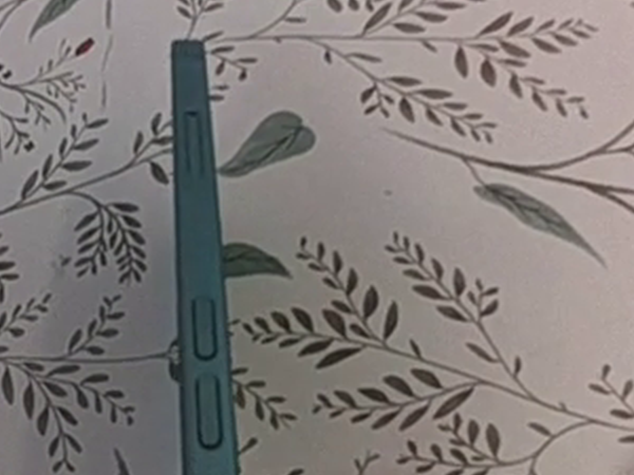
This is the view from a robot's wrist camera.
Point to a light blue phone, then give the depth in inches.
(206, 385), 4.0 in
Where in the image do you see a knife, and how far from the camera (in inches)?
Not in frame.
